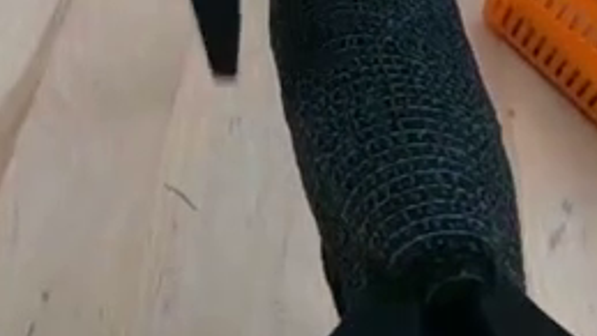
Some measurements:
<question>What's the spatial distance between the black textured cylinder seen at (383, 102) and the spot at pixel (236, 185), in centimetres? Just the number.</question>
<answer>15.2</answer>
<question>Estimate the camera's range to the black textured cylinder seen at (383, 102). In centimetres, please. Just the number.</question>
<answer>11.4</answer>
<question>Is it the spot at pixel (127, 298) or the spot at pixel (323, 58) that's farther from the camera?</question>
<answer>spot at pixel (127, 298)</answer>
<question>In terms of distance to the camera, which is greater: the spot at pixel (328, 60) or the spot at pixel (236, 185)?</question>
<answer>spot at pixel (236, 185)</answer>
